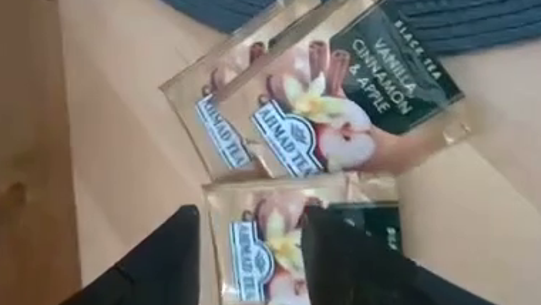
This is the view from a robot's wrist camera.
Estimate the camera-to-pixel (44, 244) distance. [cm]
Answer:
Approx. 20.9 cm.
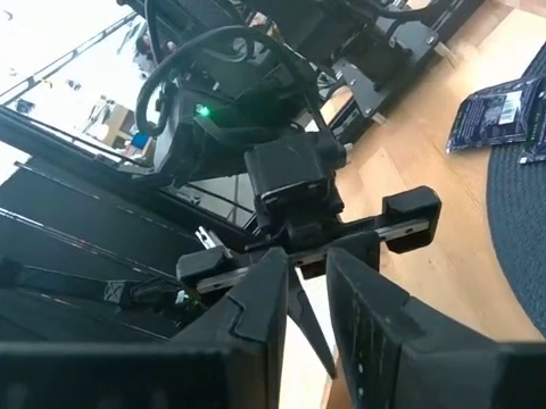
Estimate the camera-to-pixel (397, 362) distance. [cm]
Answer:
Approx. 6.4 cm.
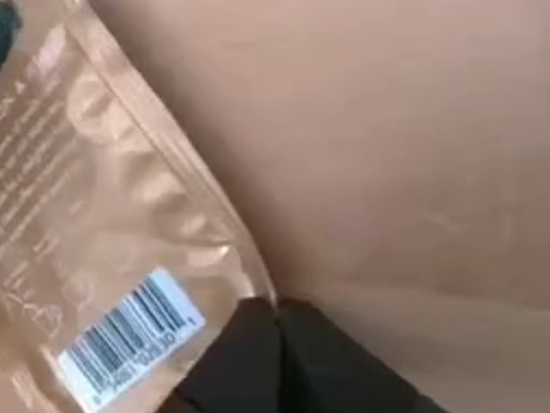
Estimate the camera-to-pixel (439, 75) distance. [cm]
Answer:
Approx. 9.3 cm.
